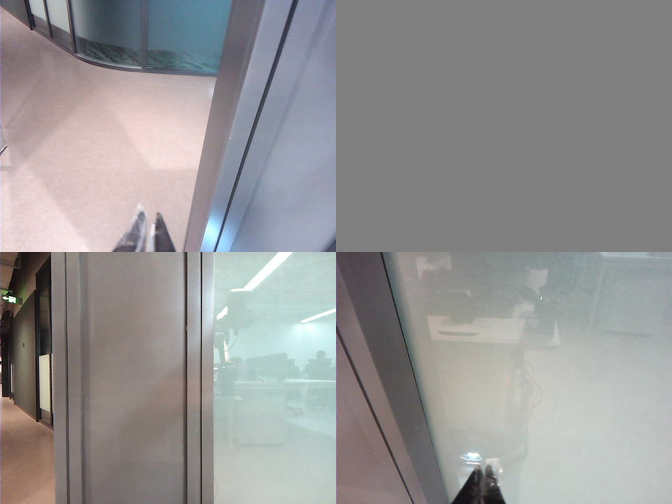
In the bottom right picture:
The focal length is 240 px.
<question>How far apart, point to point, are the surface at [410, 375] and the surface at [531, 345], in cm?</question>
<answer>17.0 cm.</answer>
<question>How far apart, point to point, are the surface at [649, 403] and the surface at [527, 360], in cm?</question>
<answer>16.2 cm.</answer>
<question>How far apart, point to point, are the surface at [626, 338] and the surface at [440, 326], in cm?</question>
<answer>21.1 cm.</answer>
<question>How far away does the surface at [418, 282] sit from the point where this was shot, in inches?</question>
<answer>10.3 in.</answer>
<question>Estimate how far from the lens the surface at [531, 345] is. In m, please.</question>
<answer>0.281 m.</answer>
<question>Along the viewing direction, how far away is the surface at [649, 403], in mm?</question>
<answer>299 mm.</answer>
